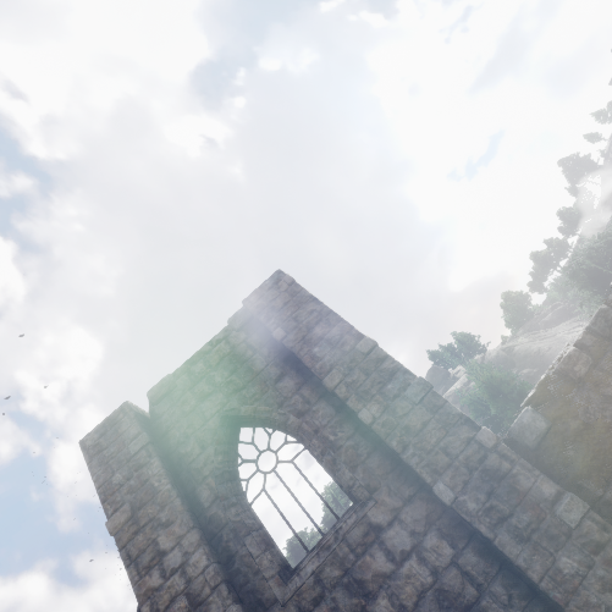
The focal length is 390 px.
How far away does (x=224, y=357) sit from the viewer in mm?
9267

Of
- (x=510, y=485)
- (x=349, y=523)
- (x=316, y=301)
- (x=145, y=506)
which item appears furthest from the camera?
(x=316, y=301)

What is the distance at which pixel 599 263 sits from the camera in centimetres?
3870

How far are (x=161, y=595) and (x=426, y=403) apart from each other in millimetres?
5401

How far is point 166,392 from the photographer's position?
9111 millimetres

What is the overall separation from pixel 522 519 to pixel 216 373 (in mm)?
6254

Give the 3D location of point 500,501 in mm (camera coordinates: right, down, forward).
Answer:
(2901, 2923, 6145)

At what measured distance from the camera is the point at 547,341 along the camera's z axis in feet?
226

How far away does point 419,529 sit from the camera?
649 centimetres

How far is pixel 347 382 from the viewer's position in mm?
7782

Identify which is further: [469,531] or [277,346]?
[277,346]

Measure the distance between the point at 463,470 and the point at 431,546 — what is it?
1.23 m

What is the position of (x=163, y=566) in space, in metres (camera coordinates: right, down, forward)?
(-2.42, 4.37, 6.86)

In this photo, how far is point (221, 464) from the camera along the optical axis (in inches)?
313

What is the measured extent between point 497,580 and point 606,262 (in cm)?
4223

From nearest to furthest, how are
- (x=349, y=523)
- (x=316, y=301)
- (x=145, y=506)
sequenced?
(x=349, y=523) → (x=145, y=506) → (x=316, y=301)

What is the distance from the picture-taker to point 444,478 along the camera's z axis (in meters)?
6.49

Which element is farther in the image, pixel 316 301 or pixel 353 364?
pixel 316 301

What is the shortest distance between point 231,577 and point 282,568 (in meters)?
0.86

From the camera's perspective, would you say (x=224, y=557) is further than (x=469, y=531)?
Yes

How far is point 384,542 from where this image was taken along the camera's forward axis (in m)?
6.51

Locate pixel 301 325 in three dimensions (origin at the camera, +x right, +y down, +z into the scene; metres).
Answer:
(-0.13, 0.43, 8.80)

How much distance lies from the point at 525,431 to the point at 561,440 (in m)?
0.52
